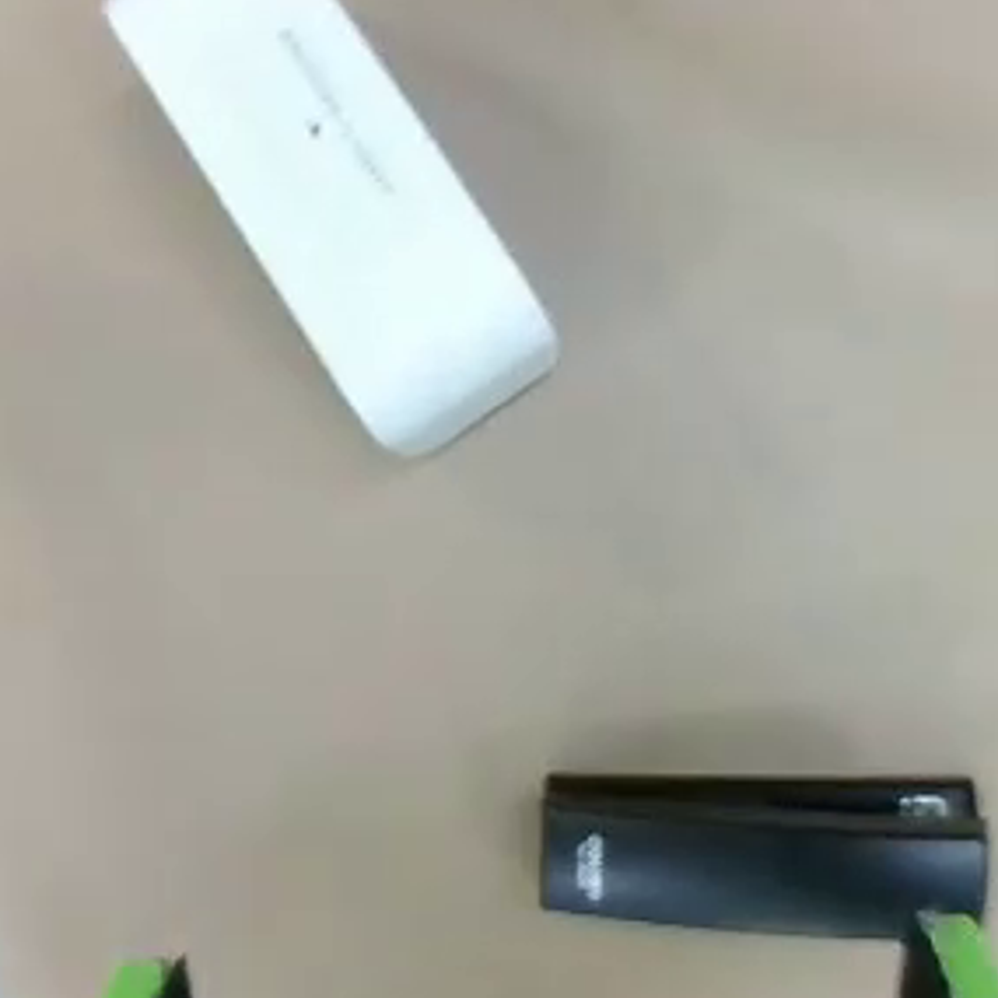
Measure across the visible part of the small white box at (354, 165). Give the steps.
Real span ≈ 4.7 cm
Edge pixels: (247, 238), (418, 123)
Apparent span = √((418 − 247)² + (238 − 123)²) = 206 px
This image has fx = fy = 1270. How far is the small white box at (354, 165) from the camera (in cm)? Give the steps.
Depth = focal length × real span / apparent span = 1270 × 4.7 / 206 = 29.0 cm
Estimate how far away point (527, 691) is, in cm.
35.1
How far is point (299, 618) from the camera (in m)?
0.359
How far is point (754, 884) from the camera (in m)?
0.299
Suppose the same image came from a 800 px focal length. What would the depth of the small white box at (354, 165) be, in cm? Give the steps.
Depth = focal length × real span / apparent span = 800 × 4.7 / 206 = 18.3 cm
